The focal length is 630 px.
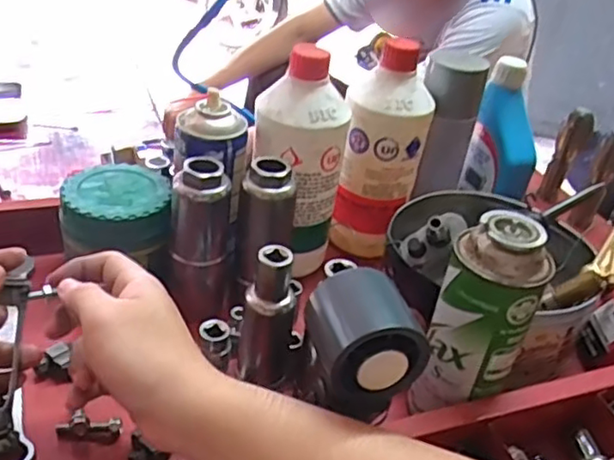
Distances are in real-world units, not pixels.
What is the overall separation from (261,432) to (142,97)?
83.63 inches

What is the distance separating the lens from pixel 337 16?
1.52 meters

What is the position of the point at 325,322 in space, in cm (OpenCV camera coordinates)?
(1.1, 5.5, 37.6)

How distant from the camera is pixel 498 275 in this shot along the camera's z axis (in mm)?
419

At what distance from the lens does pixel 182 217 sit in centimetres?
52.8

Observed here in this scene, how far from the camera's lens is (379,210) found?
2.168 feet

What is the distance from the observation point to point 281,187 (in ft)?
1.75

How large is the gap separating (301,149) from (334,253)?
168 mm

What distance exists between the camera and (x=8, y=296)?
1.268ft

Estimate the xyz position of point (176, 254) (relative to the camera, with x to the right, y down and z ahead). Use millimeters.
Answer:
(-114, 21, 547)

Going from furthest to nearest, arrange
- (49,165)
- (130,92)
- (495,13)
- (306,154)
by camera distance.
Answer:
(130,92) > (49,165) > (495,13) > (306,154)

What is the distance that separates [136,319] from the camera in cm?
35.8

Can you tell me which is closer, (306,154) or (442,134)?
(306,154)

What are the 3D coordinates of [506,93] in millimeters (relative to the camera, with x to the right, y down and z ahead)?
(215, -147, 696)

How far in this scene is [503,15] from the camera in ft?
3.99

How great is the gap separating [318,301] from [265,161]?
0.19 meters

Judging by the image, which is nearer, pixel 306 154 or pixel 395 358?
pixel 395 358

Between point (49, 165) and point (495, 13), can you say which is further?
point (49, 165)

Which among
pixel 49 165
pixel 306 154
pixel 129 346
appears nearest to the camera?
pixel 129 346

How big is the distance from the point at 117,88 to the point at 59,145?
0.50 m

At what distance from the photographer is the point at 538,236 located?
0.42 metres

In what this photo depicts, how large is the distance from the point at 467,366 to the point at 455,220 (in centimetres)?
11.7

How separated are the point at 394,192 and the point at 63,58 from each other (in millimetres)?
2247
